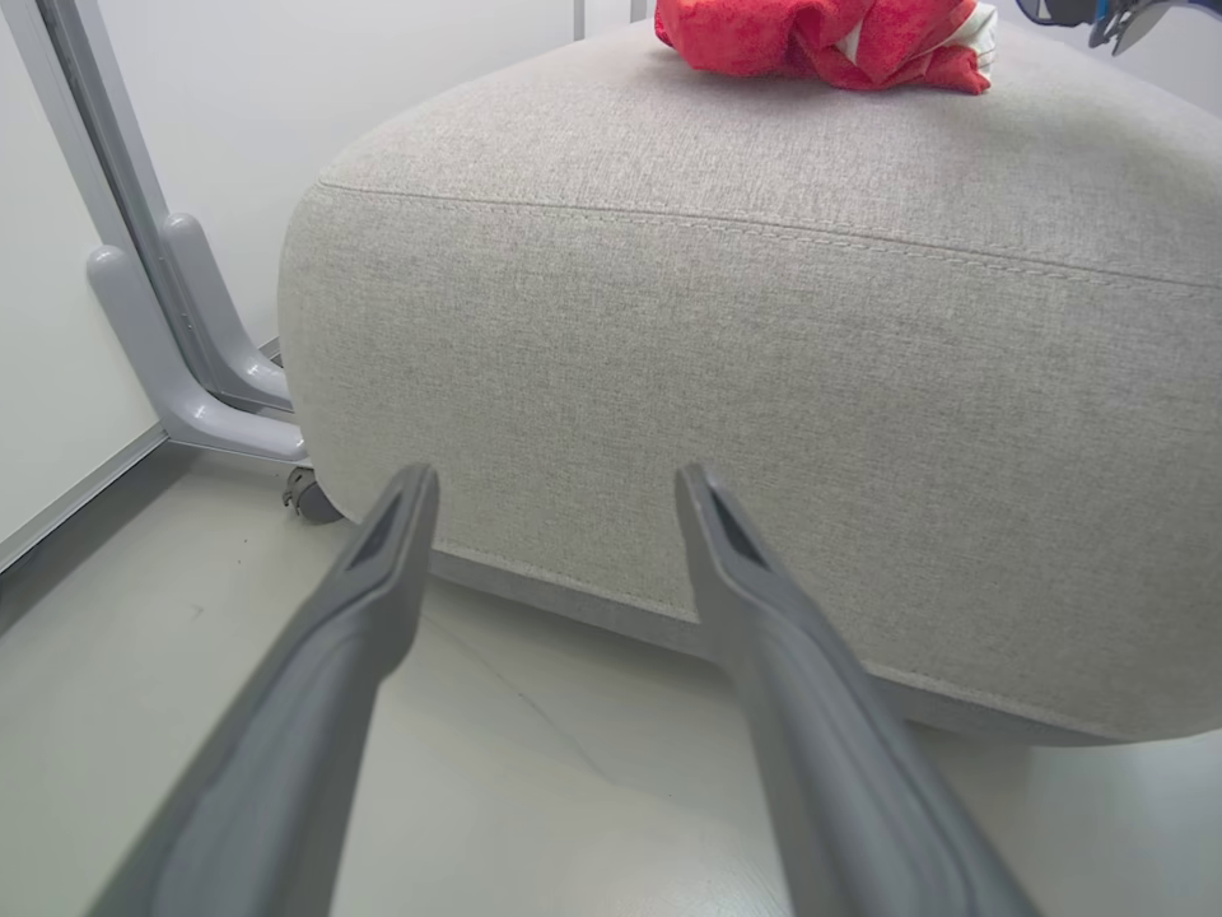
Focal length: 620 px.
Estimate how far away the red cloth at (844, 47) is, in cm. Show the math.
Actual size ~ 14.5 cm
Edge pixels: (671, 47), (962, 47)
Size in the image = 962 - 671 = 291 px
Depth = focal length * actual size / size in the image = 620 * 14.5 / 291 = 30.9 cm
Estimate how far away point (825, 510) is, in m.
0.277
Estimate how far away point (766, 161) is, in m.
0.264
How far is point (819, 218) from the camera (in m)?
0.244
